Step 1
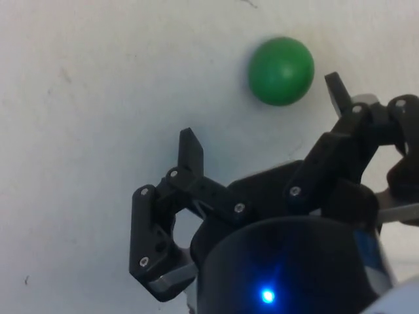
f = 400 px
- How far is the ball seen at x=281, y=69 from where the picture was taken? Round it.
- 0.26 meters
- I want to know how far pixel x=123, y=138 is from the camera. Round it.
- 0.32 meters
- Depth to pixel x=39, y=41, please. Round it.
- 0.26 meters
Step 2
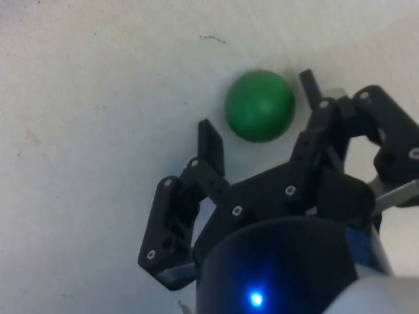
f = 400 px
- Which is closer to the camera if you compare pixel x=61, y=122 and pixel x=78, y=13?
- pixel x=78, y=13
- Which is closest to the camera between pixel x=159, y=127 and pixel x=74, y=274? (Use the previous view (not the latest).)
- pixel x=159, y=127
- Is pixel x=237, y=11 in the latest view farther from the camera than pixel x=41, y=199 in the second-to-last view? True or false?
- false
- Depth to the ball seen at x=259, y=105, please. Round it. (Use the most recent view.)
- 0.24 meters
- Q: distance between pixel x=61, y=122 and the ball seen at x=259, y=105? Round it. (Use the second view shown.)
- 0.13 meters
